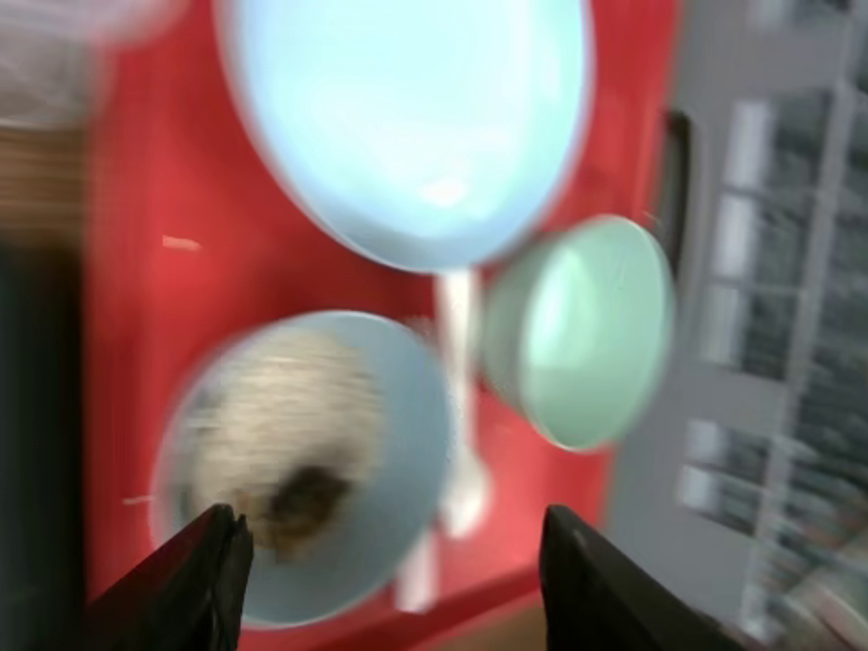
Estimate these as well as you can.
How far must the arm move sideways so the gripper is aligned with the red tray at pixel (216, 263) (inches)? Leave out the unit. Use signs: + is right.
-2.7
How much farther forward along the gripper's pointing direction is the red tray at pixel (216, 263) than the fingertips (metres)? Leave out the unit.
0.139
